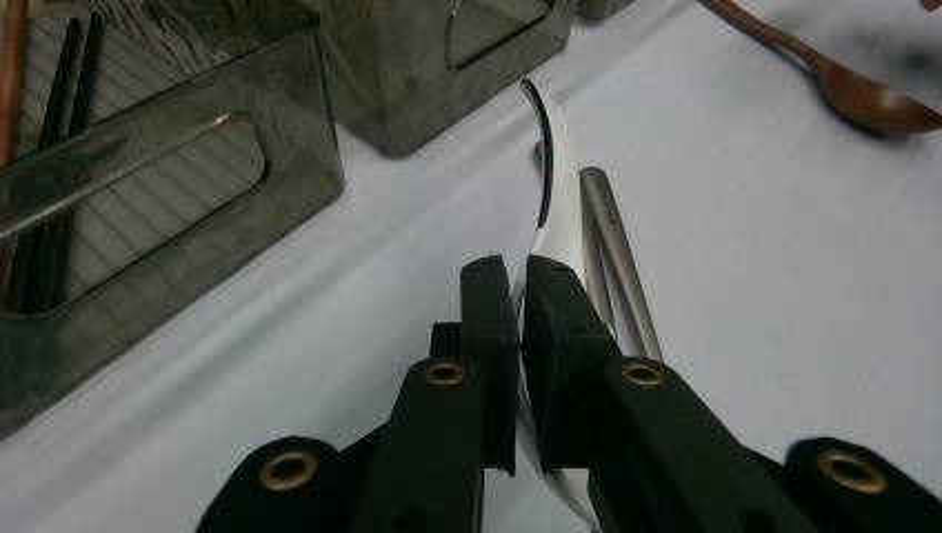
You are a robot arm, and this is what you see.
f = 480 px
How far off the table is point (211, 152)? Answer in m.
approx. 0.000 m
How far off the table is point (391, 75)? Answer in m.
approx. 0.044 m
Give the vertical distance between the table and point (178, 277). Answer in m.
approx. 0.017 m
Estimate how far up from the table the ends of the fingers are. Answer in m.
approx. 0.062 m
